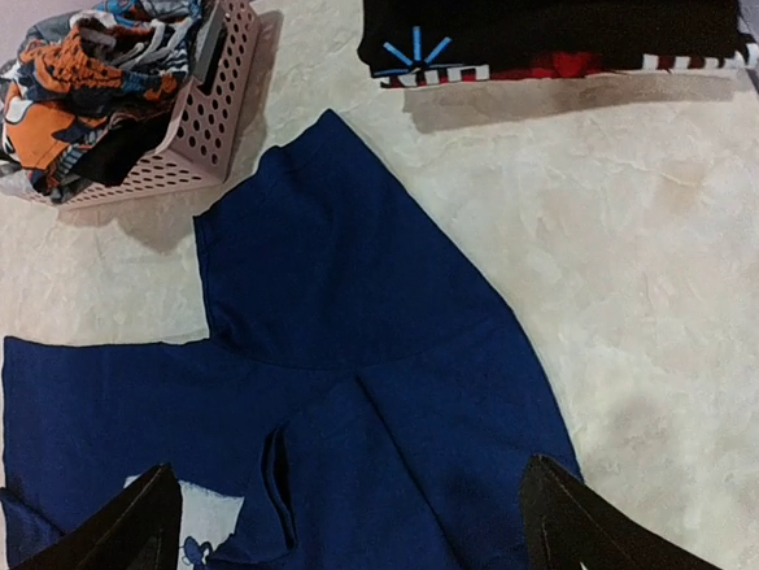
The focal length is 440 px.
Which way across the photo must the basket @ (192, 157) be dragged so that it reaches the navy cloth @ (336, 287)? Pick right or left.
(a) left
(b) right
-> b
in this photo, which way does the garment @ (466, 24) have to slide to end up at the navy cloth @ (336, 287): right or left?
(a) right
(b) left
-> b
In the image, going from the navy cloth @ (336, 287) to the basket @ (192, 157), is the direction up or down?
(a) up
(b) down
-> a
